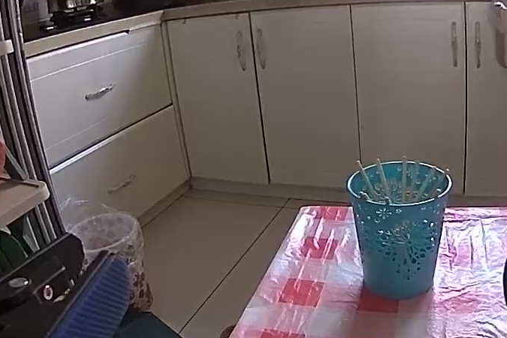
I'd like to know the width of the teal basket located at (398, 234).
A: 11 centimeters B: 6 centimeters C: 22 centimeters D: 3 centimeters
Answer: A
